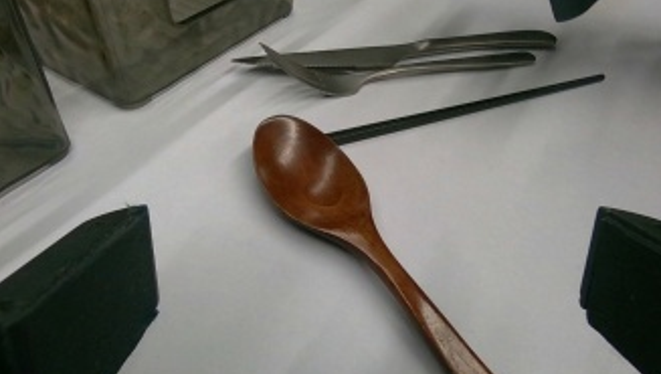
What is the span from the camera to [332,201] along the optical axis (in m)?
0.181

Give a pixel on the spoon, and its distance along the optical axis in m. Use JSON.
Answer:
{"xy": [326, 187], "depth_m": 0.184}

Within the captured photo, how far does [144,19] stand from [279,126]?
8.1cm

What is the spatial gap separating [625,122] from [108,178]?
0.281m

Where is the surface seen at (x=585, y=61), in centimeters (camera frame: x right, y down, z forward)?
(17.6, -8.7, 30.3)

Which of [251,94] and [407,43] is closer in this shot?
[251,94]

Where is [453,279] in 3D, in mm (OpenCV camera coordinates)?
(48, 36, 169)

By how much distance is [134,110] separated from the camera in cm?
22.2

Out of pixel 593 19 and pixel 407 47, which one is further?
pixel 593 19

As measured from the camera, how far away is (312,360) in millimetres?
143

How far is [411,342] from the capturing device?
150 mm

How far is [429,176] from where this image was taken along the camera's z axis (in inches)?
8.19

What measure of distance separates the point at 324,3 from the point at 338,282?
0.237 m

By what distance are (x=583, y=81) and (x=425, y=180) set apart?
15.4 cm

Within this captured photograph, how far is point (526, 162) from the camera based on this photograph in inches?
8.75

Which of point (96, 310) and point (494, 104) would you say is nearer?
point (96, 310)

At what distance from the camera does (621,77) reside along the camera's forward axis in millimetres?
293

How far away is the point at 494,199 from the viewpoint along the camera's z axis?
20.2 cm
